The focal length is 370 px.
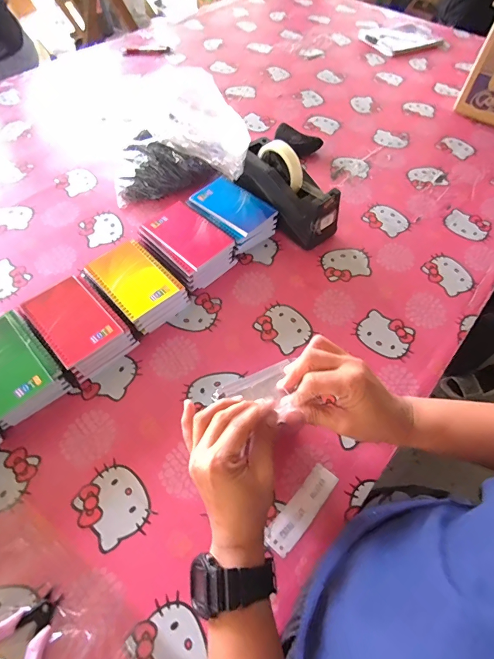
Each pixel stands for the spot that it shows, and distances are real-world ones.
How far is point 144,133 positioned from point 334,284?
17.50 inches

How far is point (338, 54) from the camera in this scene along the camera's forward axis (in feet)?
3.49

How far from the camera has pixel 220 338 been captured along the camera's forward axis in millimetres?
544

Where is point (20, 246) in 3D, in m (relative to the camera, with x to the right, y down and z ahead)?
(-0.386, -0.142, 0.627)

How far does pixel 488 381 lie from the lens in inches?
54.52

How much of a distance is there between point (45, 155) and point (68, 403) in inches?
22.68

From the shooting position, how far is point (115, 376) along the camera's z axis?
505 mm

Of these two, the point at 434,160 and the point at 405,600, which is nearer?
the point at 405,600

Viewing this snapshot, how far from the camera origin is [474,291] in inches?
23.72

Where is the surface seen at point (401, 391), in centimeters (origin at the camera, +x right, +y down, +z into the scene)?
(21.5, 8.6, 51.1)

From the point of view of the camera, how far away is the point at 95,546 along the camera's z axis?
397 mm

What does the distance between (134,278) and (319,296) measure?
285mm

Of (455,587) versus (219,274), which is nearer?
(455,587)

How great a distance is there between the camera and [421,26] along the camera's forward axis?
1211mm

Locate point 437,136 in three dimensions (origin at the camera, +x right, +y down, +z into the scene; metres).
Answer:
(0.436, -0.443, 0.843)

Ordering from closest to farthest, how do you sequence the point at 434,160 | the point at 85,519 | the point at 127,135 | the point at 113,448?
the point at 85,519, the point at 113,448, the point at 127,135, the point at 434,160

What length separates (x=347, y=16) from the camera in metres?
1.25

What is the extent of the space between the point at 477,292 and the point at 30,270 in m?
0.73

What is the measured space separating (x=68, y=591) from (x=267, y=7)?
1.65 m

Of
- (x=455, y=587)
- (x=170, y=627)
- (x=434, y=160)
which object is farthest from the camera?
(x=434, y=160)

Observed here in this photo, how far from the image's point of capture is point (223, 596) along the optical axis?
0.27 m

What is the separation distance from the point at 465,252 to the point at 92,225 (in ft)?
2.18

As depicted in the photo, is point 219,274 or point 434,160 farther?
point 434,160
